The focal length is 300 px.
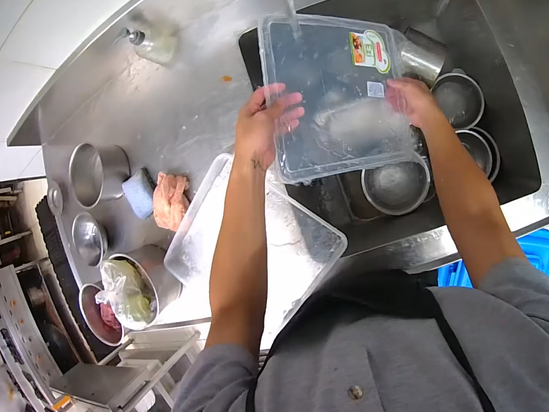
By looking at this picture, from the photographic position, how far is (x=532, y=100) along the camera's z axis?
15.66 inches

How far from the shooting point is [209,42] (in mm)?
570

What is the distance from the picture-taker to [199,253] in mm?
667

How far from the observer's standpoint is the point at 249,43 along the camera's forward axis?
0.557m

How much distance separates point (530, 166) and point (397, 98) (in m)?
0.413

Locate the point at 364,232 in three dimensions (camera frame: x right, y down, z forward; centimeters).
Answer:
(23.0, 6.9, 73.8)

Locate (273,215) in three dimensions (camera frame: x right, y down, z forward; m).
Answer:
(-0.002, 0.020, 0.593)

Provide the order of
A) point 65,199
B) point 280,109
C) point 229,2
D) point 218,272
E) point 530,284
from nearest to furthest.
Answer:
point 530,284
point 218,272
point 280,109
point 229,2
point 65,199

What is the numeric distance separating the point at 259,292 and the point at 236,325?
65mm

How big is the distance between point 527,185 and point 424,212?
0.307m

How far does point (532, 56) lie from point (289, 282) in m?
0.693

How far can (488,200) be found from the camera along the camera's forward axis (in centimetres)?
32.9

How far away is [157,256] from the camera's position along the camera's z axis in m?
0.675

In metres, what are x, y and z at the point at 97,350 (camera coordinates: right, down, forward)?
(-1.582, 1.207, 2.023)

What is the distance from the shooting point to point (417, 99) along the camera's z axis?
1.526ft

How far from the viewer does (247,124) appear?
422mm

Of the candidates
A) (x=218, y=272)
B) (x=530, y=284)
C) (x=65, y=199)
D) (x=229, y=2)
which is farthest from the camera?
(x=65, y=199)

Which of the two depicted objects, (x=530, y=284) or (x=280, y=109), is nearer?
(x=530, y=284)

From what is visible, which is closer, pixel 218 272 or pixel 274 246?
pixel 218 272

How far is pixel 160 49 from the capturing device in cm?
55.1

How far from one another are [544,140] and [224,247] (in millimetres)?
632

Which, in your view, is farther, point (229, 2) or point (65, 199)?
point (65, 199)

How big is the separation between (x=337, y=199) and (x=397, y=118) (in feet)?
1.014
